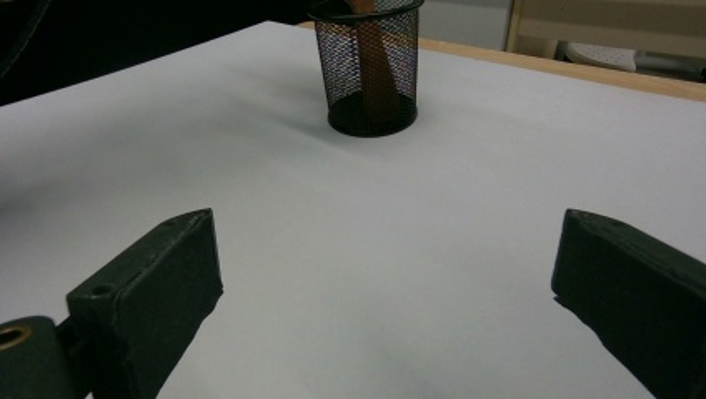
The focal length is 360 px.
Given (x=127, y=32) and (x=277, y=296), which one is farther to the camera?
(x=127, y=32)

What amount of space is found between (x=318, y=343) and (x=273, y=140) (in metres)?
0.201

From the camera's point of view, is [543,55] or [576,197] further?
[543,55]

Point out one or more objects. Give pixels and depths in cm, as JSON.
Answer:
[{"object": "handle", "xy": [378, 68], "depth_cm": 27.6}]

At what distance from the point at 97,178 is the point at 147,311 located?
0.301 metres

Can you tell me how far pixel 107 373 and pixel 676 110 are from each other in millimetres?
407

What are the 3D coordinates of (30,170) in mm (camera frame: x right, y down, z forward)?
(-286, -26, 320)

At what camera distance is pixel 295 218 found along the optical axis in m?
0.241

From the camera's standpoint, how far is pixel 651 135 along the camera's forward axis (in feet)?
0.907

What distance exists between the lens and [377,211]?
0.239 metres

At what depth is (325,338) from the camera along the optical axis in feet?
0.570

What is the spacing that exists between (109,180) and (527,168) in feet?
1.079

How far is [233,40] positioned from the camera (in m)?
0.575

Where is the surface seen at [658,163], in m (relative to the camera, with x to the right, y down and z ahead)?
(0.214, -0.025, 0.251)

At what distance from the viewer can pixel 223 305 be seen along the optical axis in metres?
0.193

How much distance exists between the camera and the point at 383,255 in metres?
0.210

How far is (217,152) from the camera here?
31.7 centimetres

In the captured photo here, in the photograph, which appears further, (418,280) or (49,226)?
(49,226)
